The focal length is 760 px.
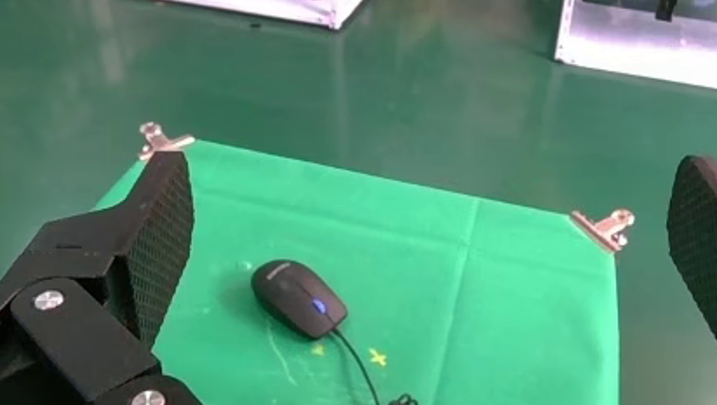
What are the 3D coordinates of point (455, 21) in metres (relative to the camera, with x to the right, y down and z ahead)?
(0.356, -0.665, 2.721)

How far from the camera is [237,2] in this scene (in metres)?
2.78

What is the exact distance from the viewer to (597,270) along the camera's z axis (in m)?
0.81

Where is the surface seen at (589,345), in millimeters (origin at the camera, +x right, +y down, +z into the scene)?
(222, 136, 734)

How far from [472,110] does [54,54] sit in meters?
1.37

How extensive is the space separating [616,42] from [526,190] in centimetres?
92.1

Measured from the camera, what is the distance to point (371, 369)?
70.7cm

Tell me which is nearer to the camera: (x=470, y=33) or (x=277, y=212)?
(x=277, y=212)

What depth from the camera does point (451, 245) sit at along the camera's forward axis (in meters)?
0.83

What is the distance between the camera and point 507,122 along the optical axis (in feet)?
7.28

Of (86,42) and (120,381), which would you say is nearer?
(120,381)

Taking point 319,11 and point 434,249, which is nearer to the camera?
point 434,249

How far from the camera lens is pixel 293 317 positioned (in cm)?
72.0

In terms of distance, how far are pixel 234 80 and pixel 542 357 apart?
1.83 metres

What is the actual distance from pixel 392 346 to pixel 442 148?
1.44 metres

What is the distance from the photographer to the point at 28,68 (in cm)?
240.6

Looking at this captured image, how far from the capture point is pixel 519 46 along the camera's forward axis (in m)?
2.59

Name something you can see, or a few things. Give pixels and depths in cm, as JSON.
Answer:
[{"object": "worktop", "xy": [486, 296], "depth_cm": 77.8}, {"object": "mouse", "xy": [300, 299], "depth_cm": 72.0}]
